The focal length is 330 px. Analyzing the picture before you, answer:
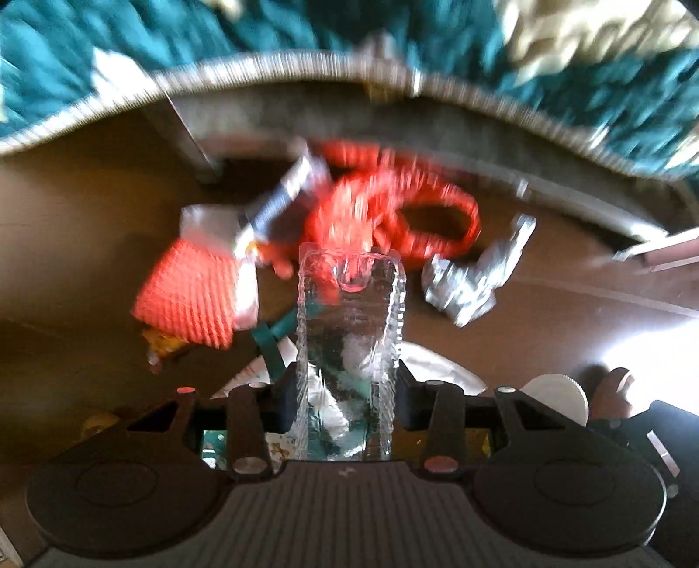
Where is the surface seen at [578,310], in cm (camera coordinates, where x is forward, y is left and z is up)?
(33.7, -29.5, -2.5)

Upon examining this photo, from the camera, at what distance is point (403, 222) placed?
322 millimetres

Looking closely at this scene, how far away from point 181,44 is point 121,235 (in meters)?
0.281

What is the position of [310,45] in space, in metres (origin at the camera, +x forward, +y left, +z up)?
(0.125, 0.017, 0.120)

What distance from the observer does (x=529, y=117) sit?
6.12 inches

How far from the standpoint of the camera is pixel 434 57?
12.3 cm

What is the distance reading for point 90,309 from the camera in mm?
300

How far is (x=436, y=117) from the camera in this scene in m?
0.227

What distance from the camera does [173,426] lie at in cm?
6.8

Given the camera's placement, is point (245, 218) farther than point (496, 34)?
Yes

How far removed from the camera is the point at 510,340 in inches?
12.87

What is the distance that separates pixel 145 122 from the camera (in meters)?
0.330

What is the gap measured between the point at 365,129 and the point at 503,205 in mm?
204

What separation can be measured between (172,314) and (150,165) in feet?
0.666

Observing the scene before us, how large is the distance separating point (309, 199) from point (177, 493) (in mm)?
263

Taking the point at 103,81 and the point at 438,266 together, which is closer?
the point at 103,81

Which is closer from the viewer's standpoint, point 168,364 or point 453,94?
point 453,94
